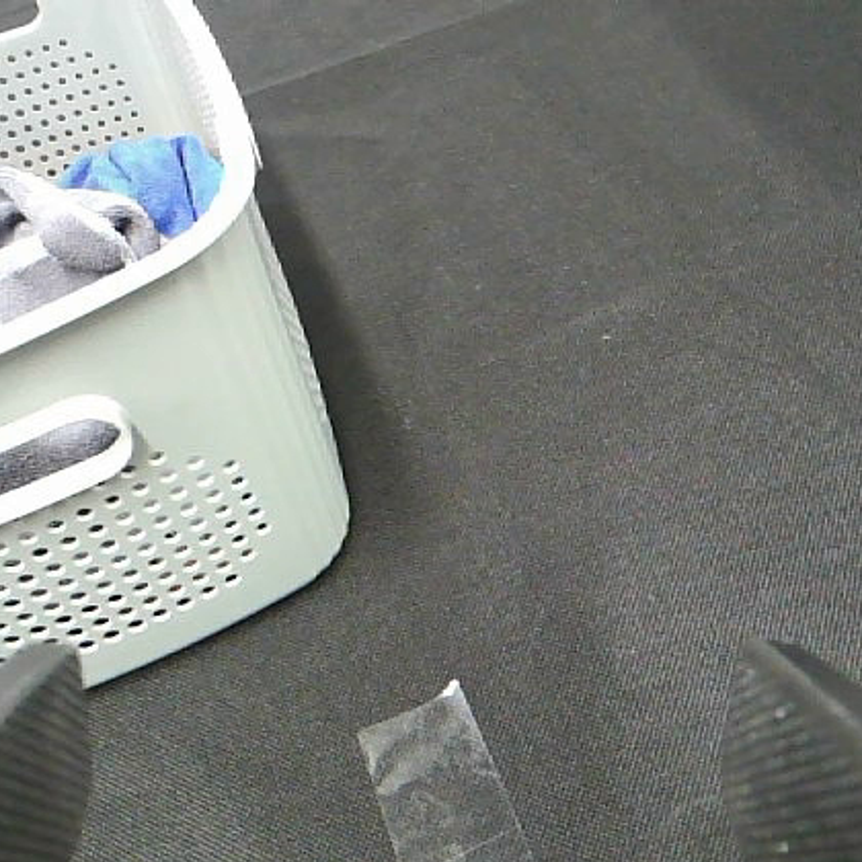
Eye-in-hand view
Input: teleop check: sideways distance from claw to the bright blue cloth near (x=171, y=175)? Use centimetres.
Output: Left: 11.3 centimetres
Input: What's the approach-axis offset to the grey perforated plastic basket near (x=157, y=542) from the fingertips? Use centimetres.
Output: 23.8 centimetres
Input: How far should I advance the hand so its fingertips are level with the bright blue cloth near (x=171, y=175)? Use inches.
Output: 17.0 inches
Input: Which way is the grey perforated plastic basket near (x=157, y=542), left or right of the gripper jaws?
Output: Left
